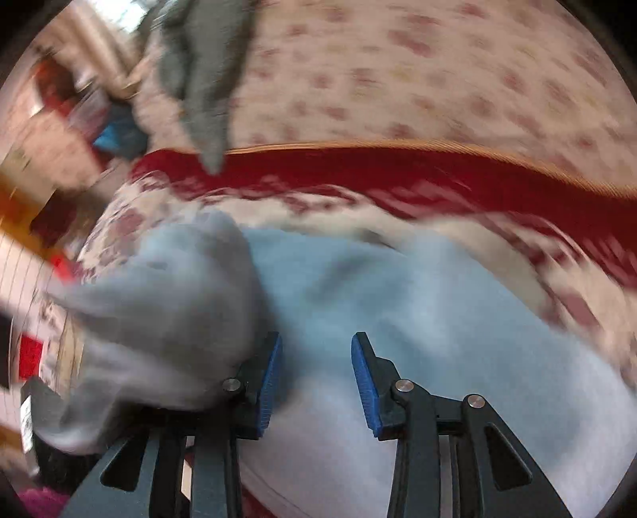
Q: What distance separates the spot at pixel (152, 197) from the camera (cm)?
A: 50.6 cm from the camera.
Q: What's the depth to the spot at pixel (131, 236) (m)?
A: Approximately 0.480 m.
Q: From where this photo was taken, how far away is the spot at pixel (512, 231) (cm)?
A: 17.9 cm, roughly.
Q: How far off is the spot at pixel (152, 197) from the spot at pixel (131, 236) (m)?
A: ~0.115 m
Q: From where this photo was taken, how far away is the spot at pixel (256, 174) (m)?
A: Roughly 0.421 m.
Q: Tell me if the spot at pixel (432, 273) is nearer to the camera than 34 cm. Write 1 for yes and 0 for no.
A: 1
